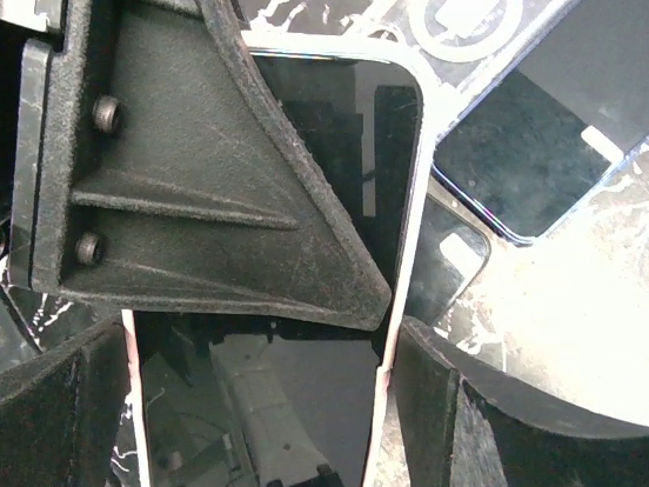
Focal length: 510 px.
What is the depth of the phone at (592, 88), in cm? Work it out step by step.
True span ≈ 6.9 cm
Edges: (545, 37), (642, 141)
Apparent span = √((642 − 545)² + (141 − 37)²) = 142 px
Depth = focal length × true span ÷ apparent span = 510 × 6.9 ÷ 142 = 24.8 cm
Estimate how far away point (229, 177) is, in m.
0.109
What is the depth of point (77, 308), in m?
0.337
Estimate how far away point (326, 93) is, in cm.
11.1
